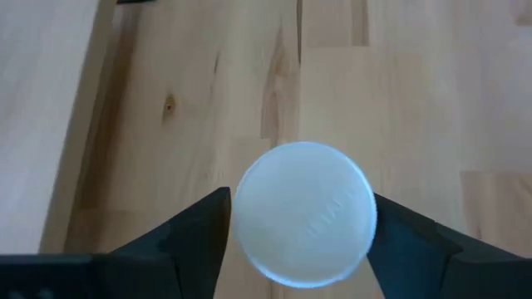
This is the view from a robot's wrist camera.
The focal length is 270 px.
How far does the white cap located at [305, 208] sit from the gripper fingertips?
The gap is 1.3 cm.
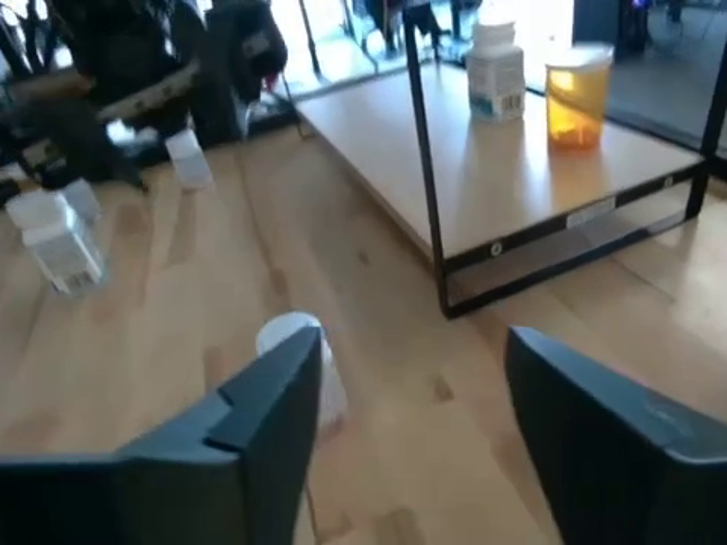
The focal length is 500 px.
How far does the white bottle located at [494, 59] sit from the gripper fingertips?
The gap is 28.4 cm.
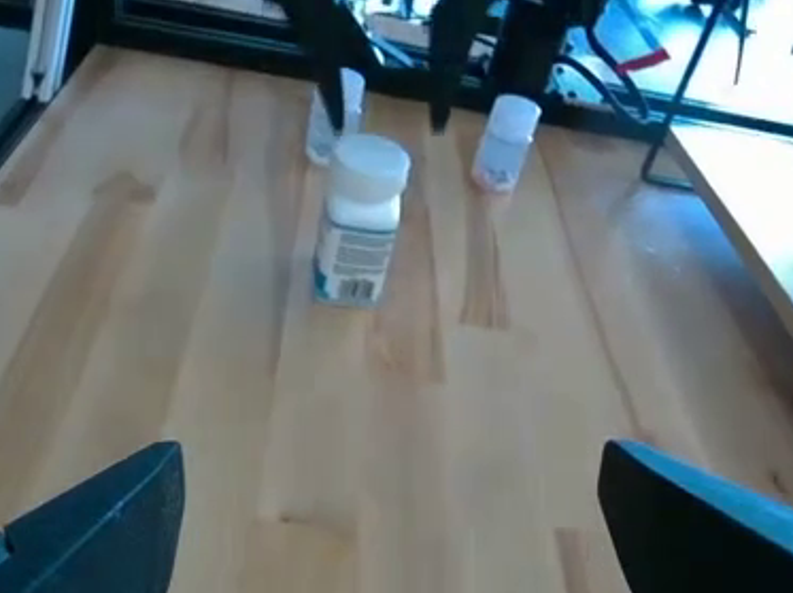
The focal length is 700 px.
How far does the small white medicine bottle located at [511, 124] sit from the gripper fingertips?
The gap is 41.9 cm.
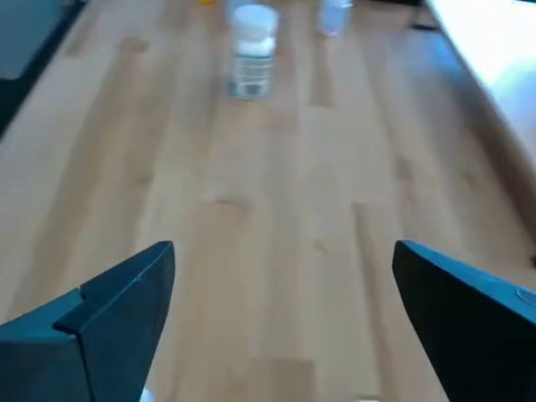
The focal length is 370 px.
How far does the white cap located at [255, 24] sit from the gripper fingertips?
The gap is 29.3 cm.
